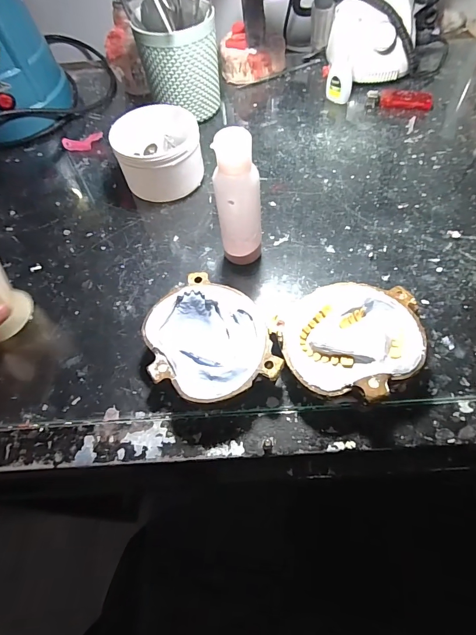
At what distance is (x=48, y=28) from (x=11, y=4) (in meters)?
0.177

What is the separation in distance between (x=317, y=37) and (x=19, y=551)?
130.0 cm

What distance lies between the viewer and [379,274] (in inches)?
13.65

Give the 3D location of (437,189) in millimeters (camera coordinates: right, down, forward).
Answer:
(220, -141, 399)

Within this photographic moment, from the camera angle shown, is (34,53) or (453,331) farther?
(34,53)

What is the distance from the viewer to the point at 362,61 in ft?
1.609

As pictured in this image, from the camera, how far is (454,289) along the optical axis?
0.333 m

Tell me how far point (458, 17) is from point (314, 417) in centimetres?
67.4

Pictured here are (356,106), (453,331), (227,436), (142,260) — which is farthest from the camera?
(356,106)

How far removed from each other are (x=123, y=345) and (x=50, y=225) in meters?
0.181

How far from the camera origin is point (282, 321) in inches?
11.67

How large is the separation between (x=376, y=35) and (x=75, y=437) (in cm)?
57.9

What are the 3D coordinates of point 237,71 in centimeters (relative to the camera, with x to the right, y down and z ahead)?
(-0.1, -34.4, 51.4)

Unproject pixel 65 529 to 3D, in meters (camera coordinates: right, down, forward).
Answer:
(-0.415, 0.513, 0.904)

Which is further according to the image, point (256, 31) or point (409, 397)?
point (256, 31)

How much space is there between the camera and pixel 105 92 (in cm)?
55.1

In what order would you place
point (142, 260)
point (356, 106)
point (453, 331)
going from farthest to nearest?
1. point (356, 106)
2. point (142, 260)
3. point (453, 331)

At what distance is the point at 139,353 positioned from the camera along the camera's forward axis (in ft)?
1.064

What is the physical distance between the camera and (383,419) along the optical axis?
0.916 feet

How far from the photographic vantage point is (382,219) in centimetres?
38.2

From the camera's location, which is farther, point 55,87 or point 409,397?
point 55,87

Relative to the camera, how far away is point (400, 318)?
0.942ft

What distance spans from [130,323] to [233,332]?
103 millimetres
